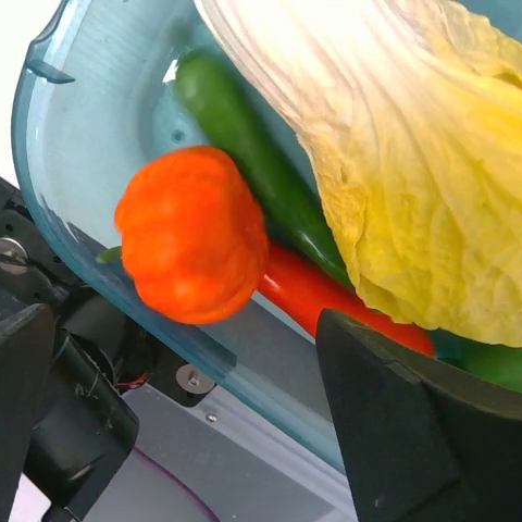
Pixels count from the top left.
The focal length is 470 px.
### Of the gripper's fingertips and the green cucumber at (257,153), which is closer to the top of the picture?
the green cucumber at (257,153)

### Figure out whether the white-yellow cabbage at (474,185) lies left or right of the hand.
right

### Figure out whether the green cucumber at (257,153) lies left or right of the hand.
right

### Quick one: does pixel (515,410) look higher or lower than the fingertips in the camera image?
lower

